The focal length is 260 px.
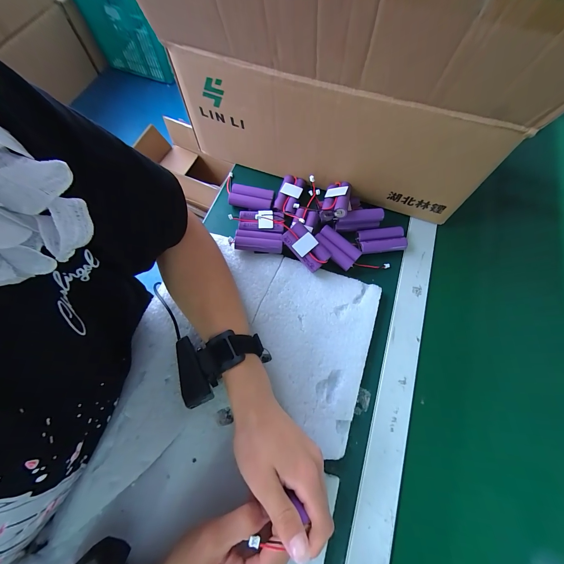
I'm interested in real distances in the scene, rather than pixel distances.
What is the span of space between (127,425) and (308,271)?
27.2 cm

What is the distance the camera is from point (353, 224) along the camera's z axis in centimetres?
38.2

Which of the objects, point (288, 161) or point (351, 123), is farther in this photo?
point (288, 161)

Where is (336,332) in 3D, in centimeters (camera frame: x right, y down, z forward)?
(6.9, 6.4, 32.6)

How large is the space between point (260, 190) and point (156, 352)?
0.880 ft

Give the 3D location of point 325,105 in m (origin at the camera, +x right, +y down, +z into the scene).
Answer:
(0.049, -0.199, 0.292)

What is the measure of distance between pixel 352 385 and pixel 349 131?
1.013ft

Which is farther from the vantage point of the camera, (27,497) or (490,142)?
(490,142)

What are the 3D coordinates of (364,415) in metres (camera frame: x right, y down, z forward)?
(0.096, 0.156, 0.303)

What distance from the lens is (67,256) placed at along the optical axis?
17.0 cm

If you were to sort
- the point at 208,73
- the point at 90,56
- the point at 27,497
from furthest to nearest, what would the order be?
the point at 90,56, the point at 208,73, the point at 27,497

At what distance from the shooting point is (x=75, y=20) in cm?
129.4

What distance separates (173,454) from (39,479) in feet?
0.37

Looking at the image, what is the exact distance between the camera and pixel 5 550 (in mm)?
183

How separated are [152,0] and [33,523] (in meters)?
0.46

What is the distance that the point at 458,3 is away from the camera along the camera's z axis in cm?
17.4

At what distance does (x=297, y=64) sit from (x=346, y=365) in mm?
328

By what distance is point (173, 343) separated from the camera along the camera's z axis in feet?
1.04

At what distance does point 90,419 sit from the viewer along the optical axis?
0.24 m

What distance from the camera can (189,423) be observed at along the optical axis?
0.929 feet

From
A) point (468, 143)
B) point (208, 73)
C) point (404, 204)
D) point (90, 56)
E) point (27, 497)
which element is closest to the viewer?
point (27, 497)

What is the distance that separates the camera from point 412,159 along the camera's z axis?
1.050 feet

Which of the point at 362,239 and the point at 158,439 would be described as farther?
the point at 362,239
